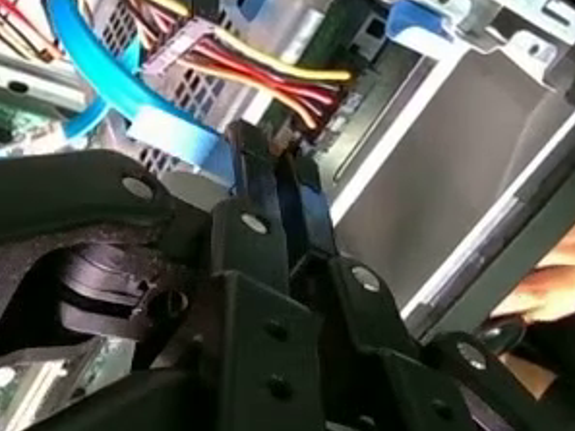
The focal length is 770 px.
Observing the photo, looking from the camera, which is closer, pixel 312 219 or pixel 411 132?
pixel 312 219

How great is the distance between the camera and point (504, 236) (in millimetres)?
236

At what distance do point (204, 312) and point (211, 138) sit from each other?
64 millimetres

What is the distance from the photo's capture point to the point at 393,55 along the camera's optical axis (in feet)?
0.652

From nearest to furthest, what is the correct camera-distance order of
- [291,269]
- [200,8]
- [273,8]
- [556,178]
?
[291,269], [200,8], [273,8], [556,178]

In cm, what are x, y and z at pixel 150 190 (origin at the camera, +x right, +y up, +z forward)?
(-2.1, 0.4, 11.5)

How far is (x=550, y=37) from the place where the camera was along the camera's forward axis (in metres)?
0.208

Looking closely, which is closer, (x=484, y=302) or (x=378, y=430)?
(x=378, y=430)

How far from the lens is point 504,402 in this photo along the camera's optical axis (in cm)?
11.6

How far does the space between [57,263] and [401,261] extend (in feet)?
0.629

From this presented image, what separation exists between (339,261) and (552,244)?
0.429ft

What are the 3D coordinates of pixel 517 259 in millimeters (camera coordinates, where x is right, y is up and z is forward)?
(70, -14, 242)

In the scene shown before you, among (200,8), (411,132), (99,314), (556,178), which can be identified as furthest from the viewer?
(411,132)

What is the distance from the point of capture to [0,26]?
0.773 feet

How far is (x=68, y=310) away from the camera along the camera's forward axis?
0.349 ft

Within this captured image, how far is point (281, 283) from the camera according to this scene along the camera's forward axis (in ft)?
0.374

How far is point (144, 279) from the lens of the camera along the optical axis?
0.112m

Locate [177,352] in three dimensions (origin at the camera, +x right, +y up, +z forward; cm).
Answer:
(-1.5, -1.8, 10.0)

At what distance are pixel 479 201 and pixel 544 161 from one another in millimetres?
36

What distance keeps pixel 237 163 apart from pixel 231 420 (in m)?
0.077

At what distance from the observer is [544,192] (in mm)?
230

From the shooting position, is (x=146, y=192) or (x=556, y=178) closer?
(x=146, y=192)

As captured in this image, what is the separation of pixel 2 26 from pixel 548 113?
0.169m
